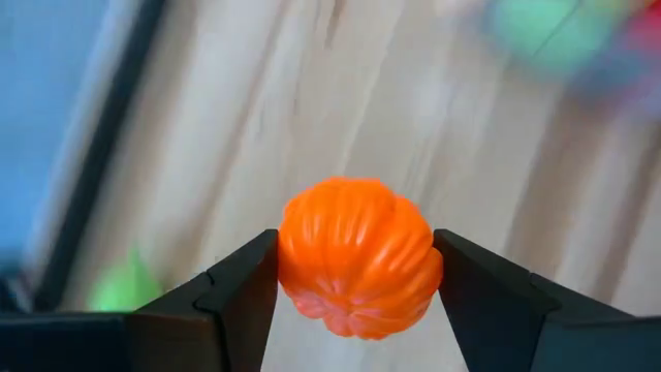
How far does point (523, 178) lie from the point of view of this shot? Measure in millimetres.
I'd estimate 249 mm.
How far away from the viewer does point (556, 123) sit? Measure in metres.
I'd say 0.248 m.
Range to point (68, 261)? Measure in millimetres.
It's roughly 263 mm from the lens.
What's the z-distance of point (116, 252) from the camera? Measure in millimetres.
The depth is 264 mm.
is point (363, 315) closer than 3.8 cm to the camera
no
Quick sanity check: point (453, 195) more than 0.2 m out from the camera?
yes
